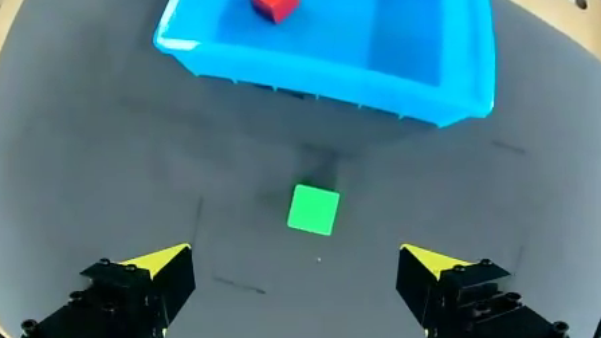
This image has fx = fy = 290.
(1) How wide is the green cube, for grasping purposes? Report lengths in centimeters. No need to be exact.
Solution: Maybe 3 cm.
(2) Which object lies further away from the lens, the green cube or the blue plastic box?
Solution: The blue plastic box is the farther one.
